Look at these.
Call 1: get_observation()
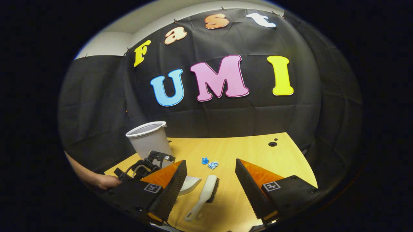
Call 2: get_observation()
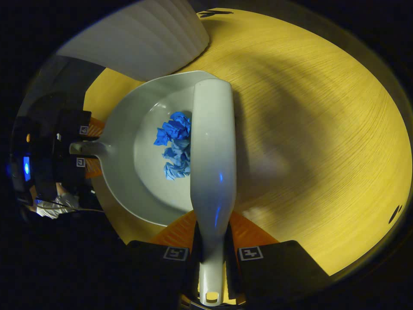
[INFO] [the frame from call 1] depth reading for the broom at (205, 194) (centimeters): 23
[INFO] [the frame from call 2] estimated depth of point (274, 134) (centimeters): 12
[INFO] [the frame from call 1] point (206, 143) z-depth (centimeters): 68
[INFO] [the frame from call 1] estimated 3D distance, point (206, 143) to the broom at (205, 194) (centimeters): 46
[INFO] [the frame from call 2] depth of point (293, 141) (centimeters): 12
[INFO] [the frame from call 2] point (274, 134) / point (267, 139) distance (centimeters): 1
